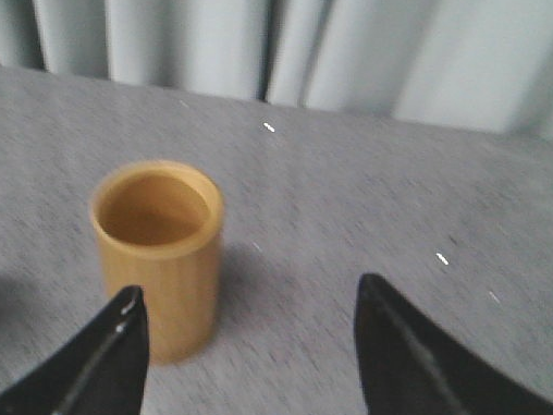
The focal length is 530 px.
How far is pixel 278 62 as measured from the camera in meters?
0.616

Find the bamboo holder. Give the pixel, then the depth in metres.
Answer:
(161, 257), 0.297 metres

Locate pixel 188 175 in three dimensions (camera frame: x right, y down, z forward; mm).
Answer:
(-57, -20, 343)

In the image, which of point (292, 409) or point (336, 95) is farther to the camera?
point (336, 95)

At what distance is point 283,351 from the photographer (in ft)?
1.343

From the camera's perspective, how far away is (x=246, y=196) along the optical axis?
525 mm

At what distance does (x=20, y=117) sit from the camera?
576mm

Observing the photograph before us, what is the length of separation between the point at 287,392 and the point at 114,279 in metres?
0.154

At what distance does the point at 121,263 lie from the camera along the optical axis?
0.973ft

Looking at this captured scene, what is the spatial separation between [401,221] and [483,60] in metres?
0.219

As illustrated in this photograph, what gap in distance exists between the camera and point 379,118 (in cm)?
64.4

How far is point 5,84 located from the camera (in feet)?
2.025

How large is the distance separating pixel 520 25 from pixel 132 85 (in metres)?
0.435

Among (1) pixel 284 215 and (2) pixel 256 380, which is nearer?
(2) pixel 256 380

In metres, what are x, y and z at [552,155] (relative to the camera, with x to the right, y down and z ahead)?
(0.310, -0.060, 0.624)

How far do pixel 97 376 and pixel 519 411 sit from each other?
5.7 cm

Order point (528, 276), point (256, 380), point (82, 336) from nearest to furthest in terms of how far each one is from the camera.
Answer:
point (82, 336) < point (256, 380) < point (528, 276)

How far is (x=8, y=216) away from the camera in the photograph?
18.62 inches
